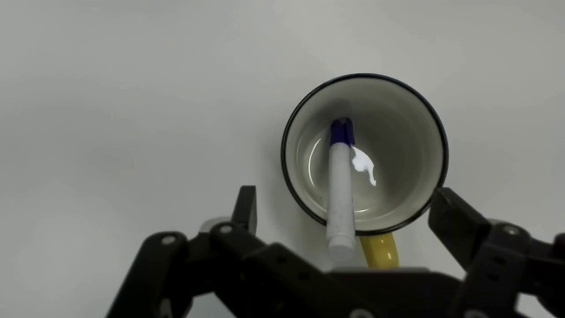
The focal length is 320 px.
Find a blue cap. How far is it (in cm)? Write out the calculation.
Position in the image: (342, 128)
Edge pixels: (331, 131), (352, 131)
Size in pixels = 352 − 331 = 21 px
Real size ≈ 1.6 cm
Distance = focal length × real size / size in pixels = 320 × 1.6 / 21 = 24.4 cm
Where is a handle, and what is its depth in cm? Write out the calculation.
Position in the image: (379, 246)
Edge pixels: (364, 254), (396, 248)
Size in pixels = √((396 − 364)² + (254 − 248)²) = 33 px
Real size ≈ 1.9 cm
Distance = focal length × real size / size in pixels = 320 × 1.9 / 33 = 18.4 cm
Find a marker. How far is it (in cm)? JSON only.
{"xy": [340, 230], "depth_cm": 16.1}
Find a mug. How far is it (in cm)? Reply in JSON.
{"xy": [399, 149], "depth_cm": 22.8}
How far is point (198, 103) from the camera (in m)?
0.29
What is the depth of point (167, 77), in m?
0.30
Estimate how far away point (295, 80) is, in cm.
28.3
